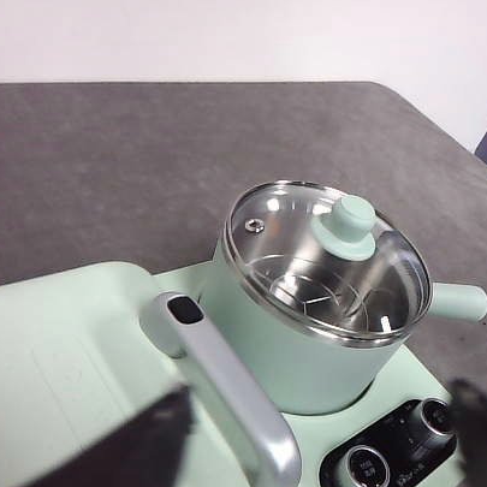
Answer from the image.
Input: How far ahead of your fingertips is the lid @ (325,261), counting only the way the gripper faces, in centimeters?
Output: 25.0
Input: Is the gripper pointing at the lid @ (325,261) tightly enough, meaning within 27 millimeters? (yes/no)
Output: No
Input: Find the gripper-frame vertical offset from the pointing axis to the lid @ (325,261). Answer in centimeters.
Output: 5.7 down
